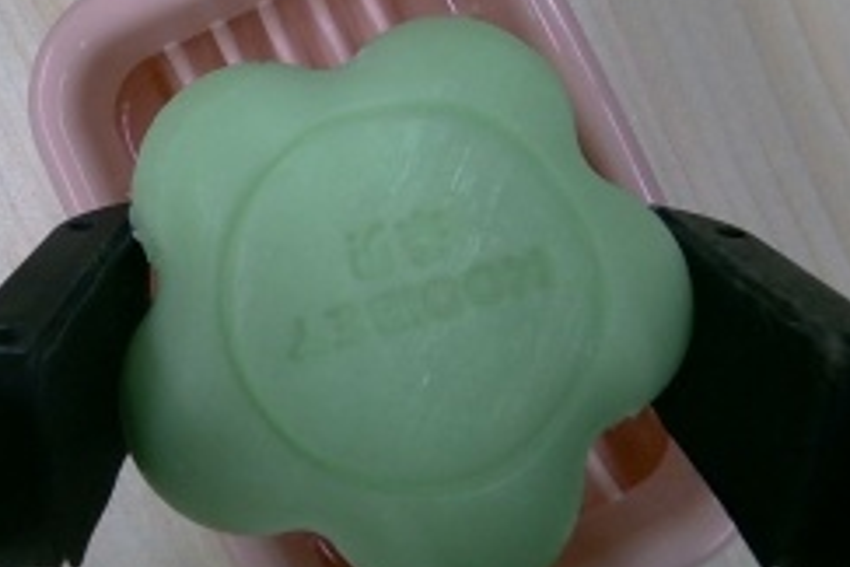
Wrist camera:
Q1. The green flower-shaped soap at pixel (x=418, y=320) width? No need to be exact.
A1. Approximately 2in.

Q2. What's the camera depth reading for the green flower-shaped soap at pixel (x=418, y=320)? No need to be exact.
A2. Approximately 3in.

